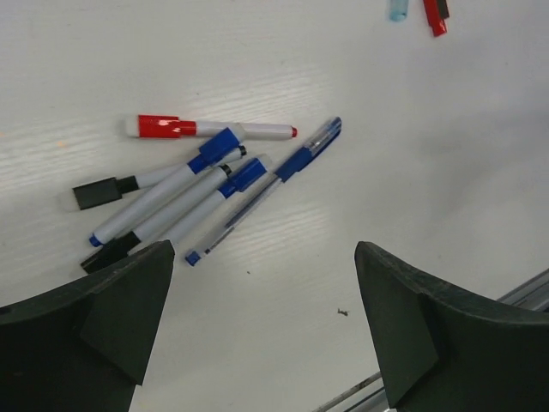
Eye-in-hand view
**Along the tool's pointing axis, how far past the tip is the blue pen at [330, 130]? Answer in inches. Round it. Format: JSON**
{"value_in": 5}

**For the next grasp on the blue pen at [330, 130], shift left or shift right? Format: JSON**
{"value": "right"}

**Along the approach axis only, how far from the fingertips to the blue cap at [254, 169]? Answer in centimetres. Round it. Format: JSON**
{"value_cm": 8}

